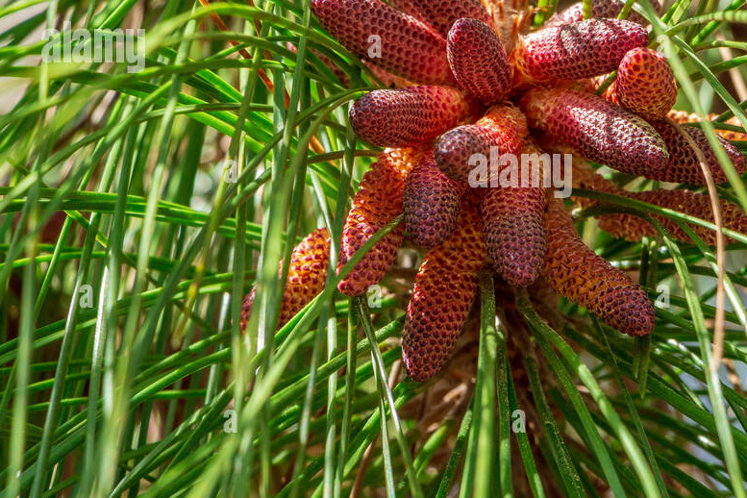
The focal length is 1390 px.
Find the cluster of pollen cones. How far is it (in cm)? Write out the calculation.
Position in the image: (498, 120)
Endpoints: (314, 0), (652, 305)
Size in pixels = √((652 - 314)² + (305 - 0)²) = 455 px
Actual size ≈ 7.6 cm
Depth = focal length · actual size / size in pixels = 1390 · 7.6 / 455 = 23.2 cm
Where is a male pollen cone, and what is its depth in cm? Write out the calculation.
Position in the image: (443, 298)
Endpoints: (414, 380), (474, 208)
Size in pixels = √((474 - 414)² + (380 - 208)²) = 182 px
Actual size ≈ 3.0 cm
Depth = focal length · actual size / size in pixels = 1390 · 3.0 / 182 = 22.9 cm
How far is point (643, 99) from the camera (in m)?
0.23
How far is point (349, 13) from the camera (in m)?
0.23
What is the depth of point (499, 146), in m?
0.23
